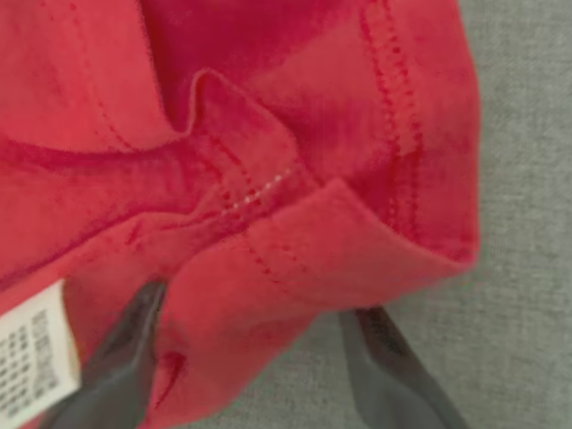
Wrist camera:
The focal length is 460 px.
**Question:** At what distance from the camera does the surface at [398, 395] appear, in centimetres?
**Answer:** 7.5 centimetres

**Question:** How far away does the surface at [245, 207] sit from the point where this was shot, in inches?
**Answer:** 3.6 inches

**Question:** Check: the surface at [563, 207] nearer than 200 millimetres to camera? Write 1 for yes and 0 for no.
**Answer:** 1

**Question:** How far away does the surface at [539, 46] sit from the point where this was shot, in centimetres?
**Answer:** 10.6 centimetres

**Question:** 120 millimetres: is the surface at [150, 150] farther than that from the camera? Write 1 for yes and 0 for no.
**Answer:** 0

